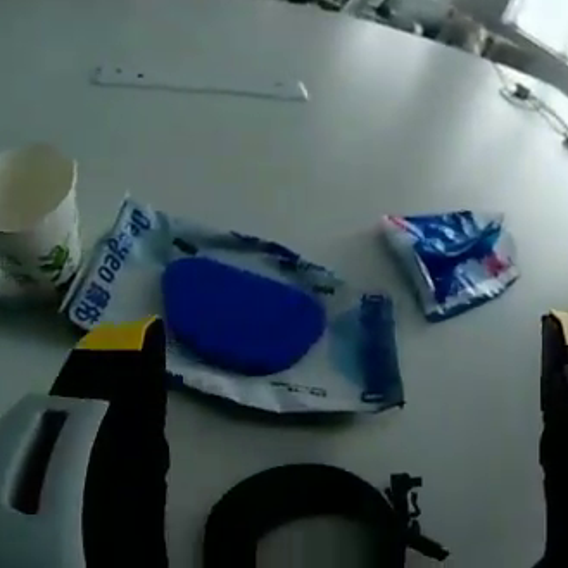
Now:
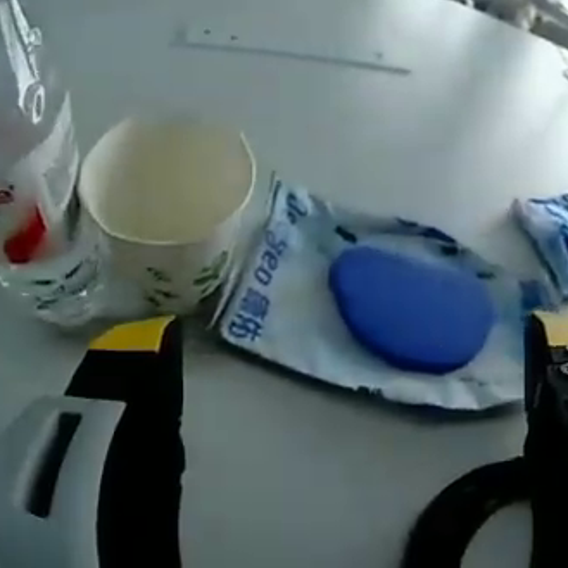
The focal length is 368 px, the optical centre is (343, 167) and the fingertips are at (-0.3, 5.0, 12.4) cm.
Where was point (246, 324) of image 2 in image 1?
[89, 311]
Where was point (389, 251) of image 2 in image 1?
[226, 262]
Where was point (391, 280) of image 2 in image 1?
[217, 288]
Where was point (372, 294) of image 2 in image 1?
[195, 298]
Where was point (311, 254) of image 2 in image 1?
[149, 261]
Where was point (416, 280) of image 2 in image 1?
[244, 290]
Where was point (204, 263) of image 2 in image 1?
[40, 252]
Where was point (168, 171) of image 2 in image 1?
[27, 187]
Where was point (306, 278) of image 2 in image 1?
[143, 280]
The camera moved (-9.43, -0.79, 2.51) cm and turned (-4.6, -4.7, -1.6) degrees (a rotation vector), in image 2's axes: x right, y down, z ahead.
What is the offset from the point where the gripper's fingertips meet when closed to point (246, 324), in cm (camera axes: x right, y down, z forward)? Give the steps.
In image 1: (89, 311)
Lens distortion: too large to triangulate
Depth by eye: about 16.2 cm
Right of the camera: about -4.7 cm
Down from the camera: about 7.6 cm
From the fingertips = (right, down, depth) - fingertips = (-4.7, 7.6, 16.2) - (-0.3, 5.0, 12.4) = (-4.4, 2.6, 3.8) cm
Between the fingers? no
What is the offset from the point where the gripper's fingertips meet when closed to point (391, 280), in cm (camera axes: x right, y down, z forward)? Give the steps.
In image 1: (217, 288)
Lens distortion: too large to triangulate
Depth by eye: about 20.8 cm
Right of the camera: about 2.8 cm
Down from the camera: about 6.7 cm
From the fingertips = (right, down, depth) - fingertips = (2.8, 6.7, 20.8) - (-0.3, 5.0, 12.4) = (3.1, 1.7, 8.4) cm
Between the fingers? no
